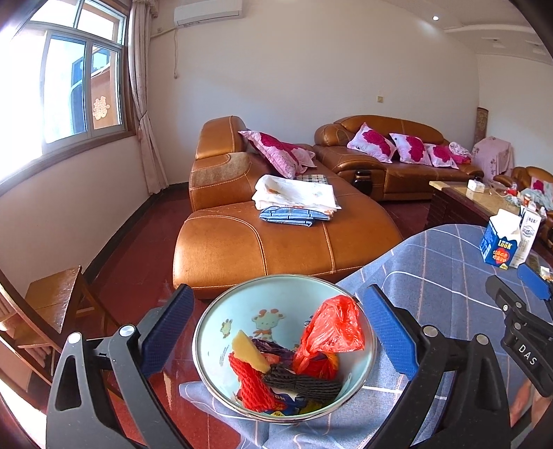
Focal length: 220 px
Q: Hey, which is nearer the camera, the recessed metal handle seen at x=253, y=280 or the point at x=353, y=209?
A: recessed metal handle not visible
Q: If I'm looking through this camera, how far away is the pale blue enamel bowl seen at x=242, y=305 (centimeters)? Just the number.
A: 31.1
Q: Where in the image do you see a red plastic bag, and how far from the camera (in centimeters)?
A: x=333, y=326, 23.0 cm
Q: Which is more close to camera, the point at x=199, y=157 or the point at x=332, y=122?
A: point at x=199, y=157
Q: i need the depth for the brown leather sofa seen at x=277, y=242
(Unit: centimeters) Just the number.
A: 81.0
